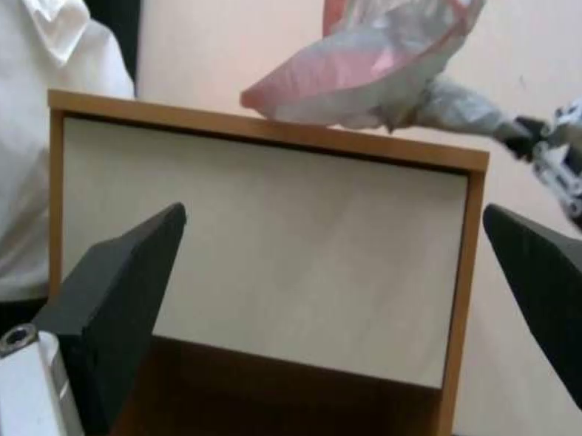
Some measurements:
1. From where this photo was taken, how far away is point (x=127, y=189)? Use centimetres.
32.4
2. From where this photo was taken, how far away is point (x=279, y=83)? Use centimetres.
27.3
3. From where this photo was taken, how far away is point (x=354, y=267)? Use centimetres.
31.3
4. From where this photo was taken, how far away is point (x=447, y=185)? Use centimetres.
29.6
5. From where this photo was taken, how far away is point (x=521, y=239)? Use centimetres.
9.9
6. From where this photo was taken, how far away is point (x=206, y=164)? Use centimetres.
31.2
